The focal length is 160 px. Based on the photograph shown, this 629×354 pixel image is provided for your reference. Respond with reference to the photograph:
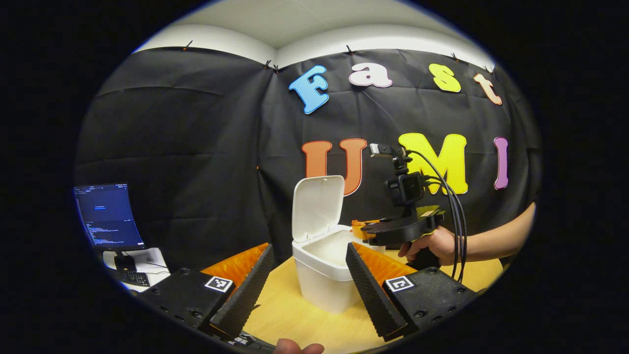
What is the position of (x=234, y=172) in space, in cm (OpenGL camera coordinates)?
(-41.0, 5.0, -73.4)

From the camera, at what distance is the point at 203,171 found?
0.608 m

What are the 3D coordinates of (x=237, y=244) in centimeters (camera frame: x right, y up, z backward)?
(-42.8, -40.3, -73.6)

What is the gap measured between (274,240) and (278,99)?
0.978 m

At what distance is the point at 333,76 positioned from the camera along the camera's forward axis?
0.691 metres

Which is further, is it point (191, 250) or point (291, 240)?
point (291, 240)

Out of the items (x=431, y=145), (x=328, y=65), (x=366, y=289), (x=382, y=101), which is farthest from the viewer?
(x=328, y=65)

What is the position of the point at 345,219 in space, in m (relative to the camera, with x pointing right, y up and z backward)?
(0.149, -0.205, -0.714)

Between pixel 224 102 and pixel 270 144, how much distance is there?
38.5 centimetres

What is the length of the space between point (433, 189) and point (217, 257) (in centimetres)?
112.3

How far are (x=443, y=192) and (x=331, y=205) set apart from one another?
50.6 cm

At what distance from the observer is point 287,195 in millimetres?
812

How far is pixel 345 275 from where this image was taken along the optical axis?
0.823ft

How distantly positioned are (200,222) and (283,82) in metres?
1.038

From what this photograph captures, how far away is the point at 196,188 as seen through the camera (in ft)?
1.921

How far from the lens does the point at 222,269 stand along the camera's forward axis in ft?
0.269

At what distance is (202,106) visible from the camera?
0.549 meters

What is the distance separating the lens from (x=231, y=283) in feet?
0.204

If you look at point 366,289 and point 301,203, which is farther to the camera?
point 301,203

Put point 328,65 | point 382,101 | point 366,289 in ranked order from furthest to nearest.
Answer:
point 328,65 → point 382,101 → point 366,289

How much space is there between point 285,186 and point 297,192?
46.8 centimetres

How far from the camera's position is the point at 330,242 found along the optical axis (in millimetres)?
452

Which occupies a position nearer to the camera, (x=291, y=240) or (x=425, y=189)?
(x=425, y=189)
